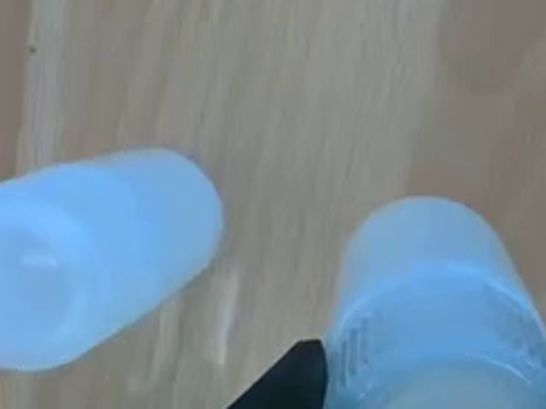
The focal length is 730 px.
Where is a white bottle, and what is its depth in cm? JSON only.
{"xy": [68, 246], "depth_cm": 11.7}
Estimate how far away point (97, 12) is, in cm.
16.7
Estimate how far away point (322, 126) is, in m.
0.17
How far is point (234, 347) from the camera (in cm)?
18.4
